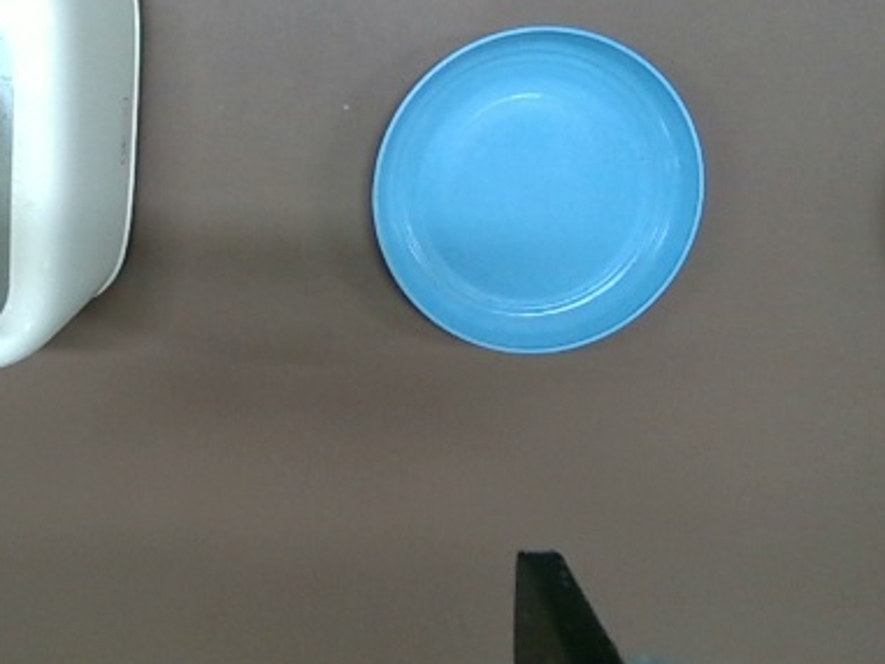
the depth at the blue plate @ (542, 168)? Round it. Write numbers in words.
Twenty-two inches
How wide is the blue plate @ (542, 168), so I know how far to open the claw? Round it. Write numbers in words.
Eight inches
